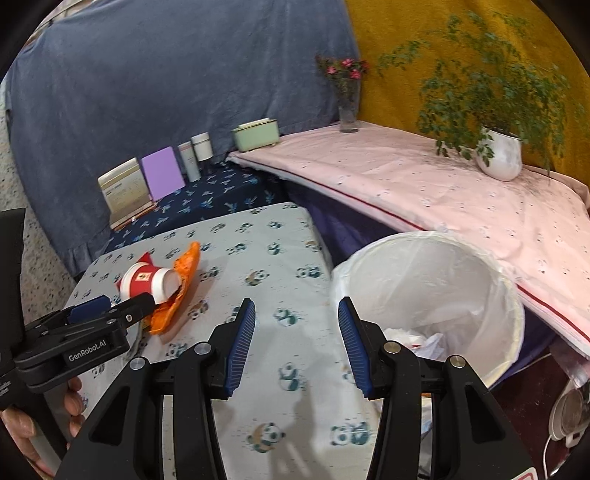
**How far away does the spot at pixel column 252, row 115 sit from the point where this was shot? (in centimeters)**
95.9 cm

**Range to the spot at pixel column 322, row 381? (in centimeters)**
20.0 cm

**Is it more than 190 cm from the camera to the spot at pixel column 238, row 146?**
Nope

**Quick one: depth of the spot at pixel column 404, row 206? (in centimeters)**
36.3 cm

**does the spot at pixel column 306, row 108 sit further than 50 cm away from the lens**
Yep

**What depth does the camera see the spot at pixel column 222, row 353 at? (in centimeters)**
7.6 cm

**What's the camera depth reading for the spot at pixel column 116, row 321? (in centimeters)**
10.2 cm

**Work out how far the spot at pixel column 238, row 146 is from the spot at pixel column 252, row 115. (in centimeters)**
21.3 cm

